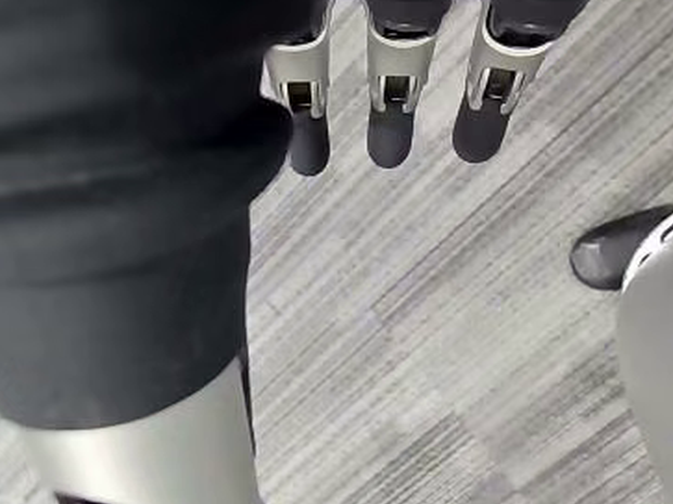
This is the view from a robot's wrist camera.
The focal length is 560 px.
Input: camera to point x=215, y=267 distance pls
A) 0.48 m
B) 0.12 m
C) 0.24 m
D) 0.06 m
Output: D) 0.06 m
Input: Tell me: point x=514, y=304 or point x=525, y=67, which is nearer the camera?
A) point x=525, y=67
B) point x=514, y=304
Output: A) point x=525, y=67
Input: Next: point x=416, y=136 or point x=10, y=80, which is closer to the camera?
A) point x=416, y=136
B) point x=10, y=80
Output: B) point x=10, y=80
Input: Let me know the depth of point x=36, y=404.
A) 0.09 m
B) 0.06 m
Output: B) 0.06 m
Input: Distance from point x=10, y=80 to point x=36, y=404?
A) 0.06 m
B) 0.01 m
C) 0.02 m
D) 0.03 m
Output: D) 0.03 m
